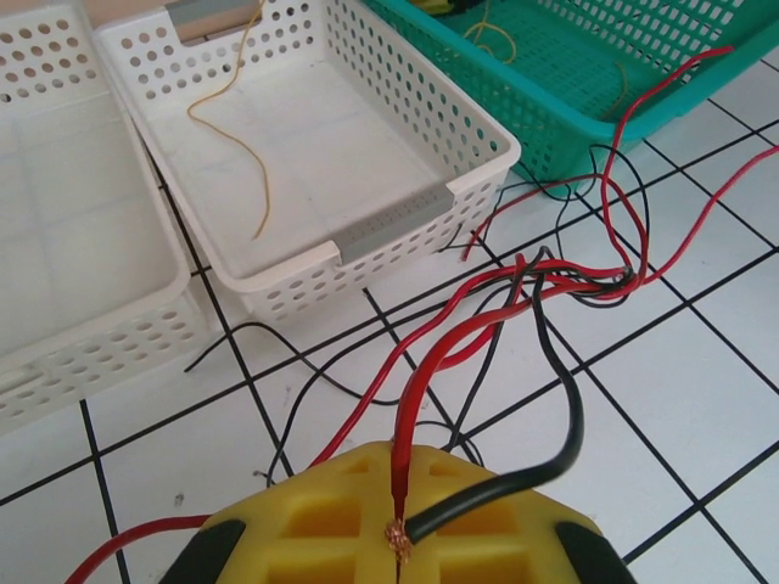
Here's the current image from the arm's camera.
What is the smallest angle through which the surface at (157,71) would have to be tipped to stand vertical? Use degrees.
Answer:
6°
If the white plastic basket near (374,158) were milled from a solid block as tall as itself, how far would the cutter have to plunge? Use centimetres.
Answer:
7.9 cm
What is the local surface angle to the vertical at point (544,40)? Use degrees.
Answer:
88°
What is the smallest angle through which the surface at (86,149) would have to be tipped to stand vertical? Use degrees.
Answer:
89°
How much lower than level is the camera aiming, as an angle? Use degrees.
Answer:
58°
